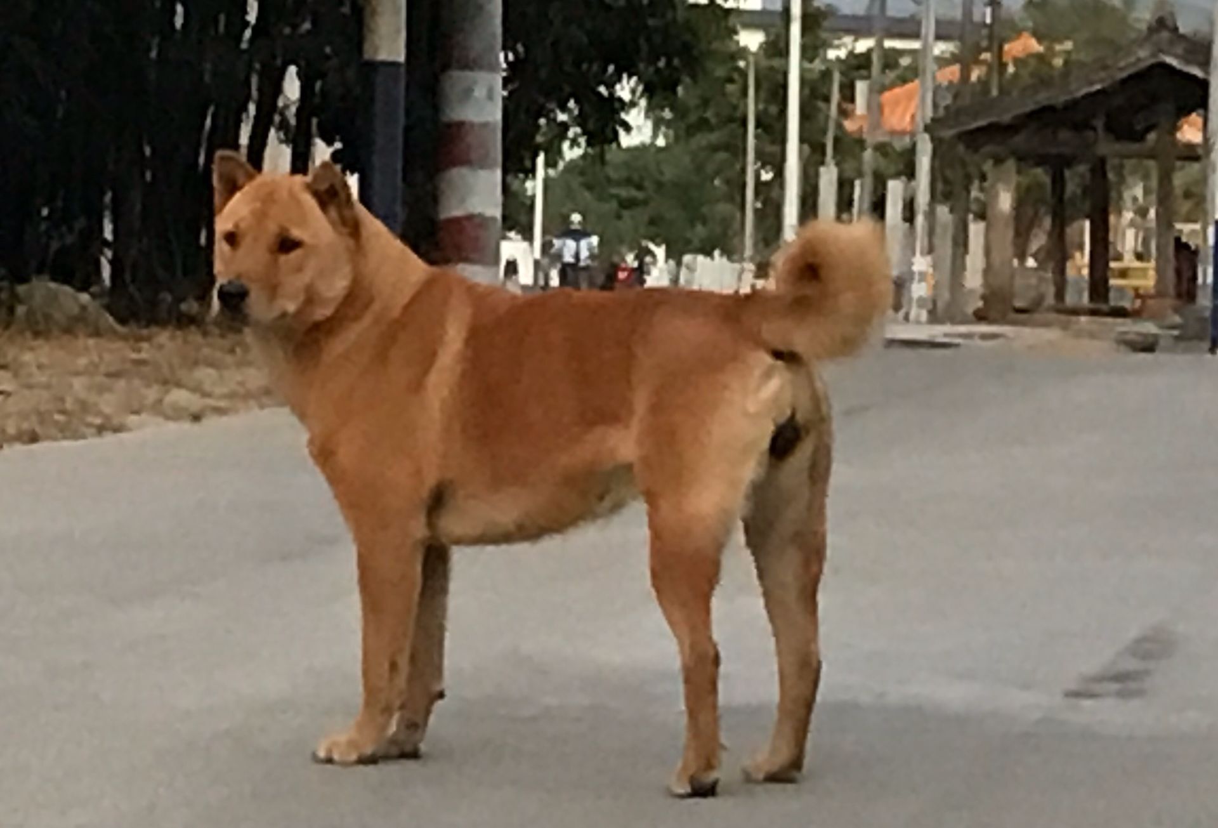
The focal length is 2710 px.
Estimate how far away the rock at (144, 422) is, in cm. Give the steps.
Opposite edges: (125, 427), (170, 422)
Physical size ≈ 22.4 cm
Size in the image = √((170 - 125)² + (427 - 422)²) = 45 px
Distance from the camera = focal length · physical size / size in the image = 2710 · 22.4 / 45 = 1349.0 cm
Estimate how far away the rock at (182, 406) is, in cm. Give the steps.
Opposite edges: (161, 404), (208, 404)
Physical size ≈ 24.9 cm
Size in the image = 208 - 161 = 47 px
Distance from the camera = focal length · physical size / size in the image = 2710 · 24.9 / 47 = 1435.7 cm
